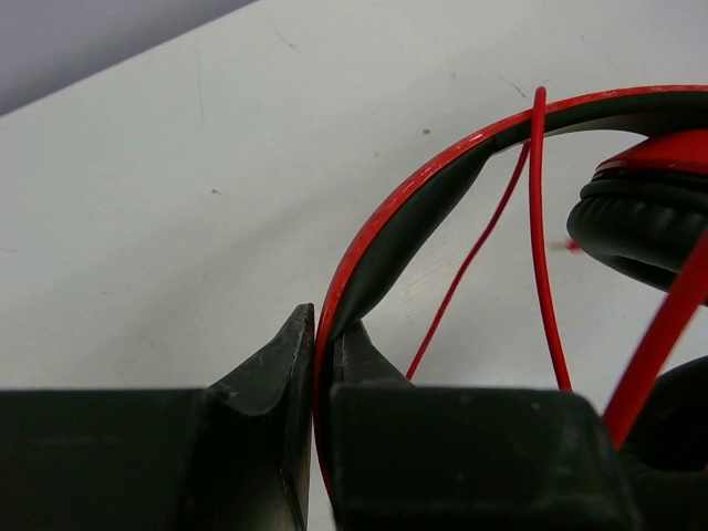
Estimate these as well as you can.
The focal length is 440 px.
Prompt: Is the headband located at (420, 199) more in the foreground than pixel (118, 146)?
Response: yes

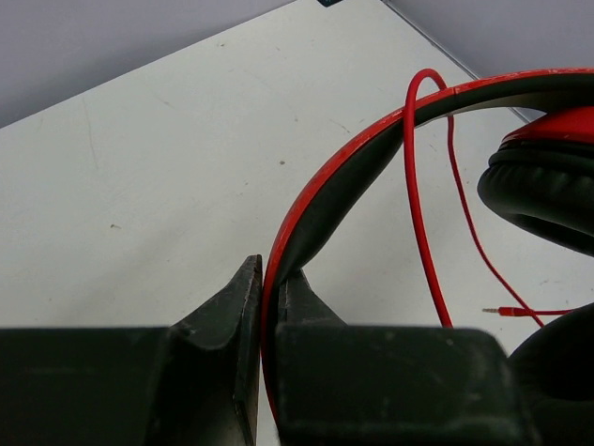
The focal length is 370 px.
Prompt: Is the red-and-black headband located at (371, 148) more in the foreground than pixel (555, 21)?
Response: yes

